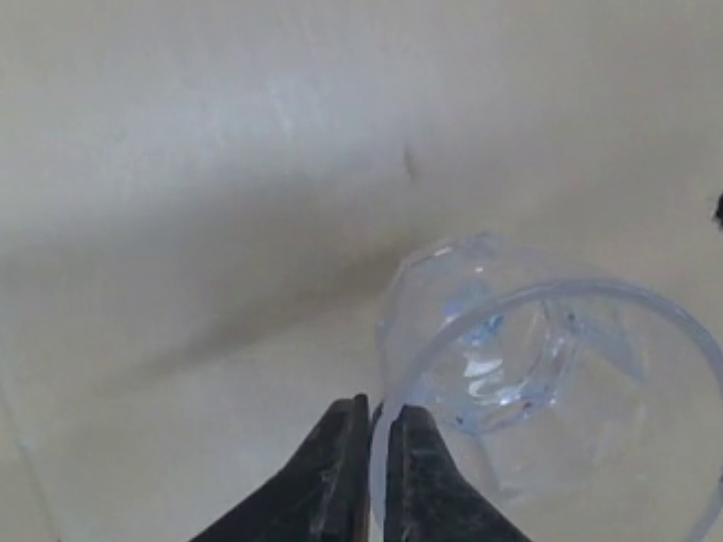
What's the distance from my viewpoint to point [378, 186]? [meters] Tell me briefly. From the viewpoint of this photo, point [378, 186] is 0.280 meters away.
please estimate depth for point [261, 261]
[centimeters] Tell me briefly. From the lens, point [261, 261] is about 26.4 centimeters away.
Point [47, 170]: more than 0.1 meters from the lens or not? yep
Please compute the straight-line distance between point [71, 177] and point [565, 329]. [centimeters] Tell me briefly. From point [71, 177] to point [565, 329] it is 13.9 centimeters.
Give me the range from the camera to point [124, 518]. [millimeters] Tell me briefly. Point [124, 518] appears at a camera distance of 246 millimeters.
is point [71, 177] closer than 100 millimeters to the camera nope
